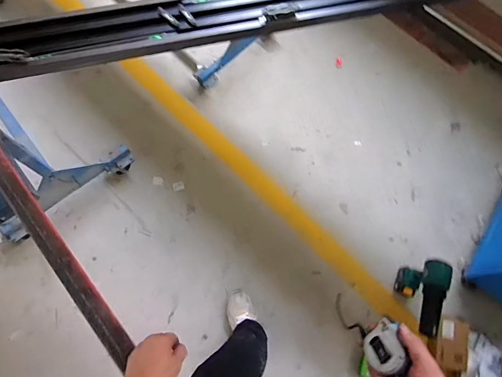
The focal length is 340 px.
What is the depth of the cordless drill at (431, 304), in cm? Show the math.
Endpoints: (430, 259), (430, 339)
True size ≈ 31.3 cm
Size in pixels = 339 − 259 = 80 px
Depth = focal length × true size ÷ size in pixels = 340 × 31.3 ÷ 80 = 133.0 cm
